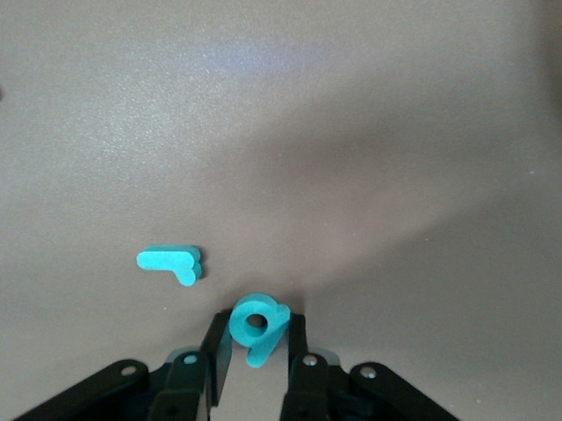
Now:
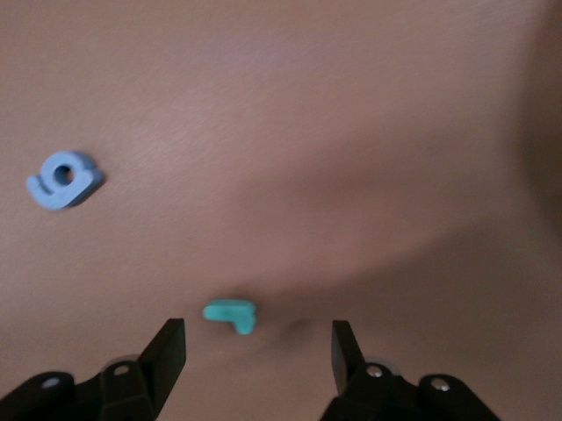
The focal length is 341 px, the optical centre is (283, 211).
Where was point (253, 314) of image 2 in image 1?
[197, 262]
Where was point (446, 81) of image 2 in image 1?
out of view
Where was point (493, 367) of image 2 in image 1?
[489, 321]
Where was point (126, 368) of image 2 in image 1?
on the gripper
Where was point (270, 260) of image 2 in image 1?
[215, 196]
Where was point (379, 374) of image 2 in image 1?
on the gripper
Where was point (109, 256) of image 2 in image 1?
[22, 194]
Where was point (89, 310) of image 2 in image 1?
[6, 261]
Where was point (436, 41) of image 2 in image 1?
out of view
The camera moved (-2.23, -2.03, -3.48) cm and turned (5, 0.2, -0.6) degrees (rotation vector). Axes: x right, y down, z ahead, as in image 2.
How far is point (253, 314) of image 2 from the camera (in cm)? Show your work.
Same point in image 1: (197, 262)
Lens distortion: small
With the camera's turn undone = (197, 262) rotated by (-5, -0.2, 0.6) degrees = (194, 292)
Shift in x = 194 - 253 = -59 px
Pixels from centre = 194 - 283 = -89 px
Depth = (focal length × move right - pixels from centre × move ahead) / shift = (341 × (-2.23) - (-89) × (-3.48)) / (-59) = (-760.43 - 309.72) / (-59) = -1070.15 / (-59) = 18.1 cm
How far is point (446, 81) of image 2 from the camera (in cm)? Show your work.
Same point in image 1: out of view, so can't triangulate
Depth ≈ 16.0 cm
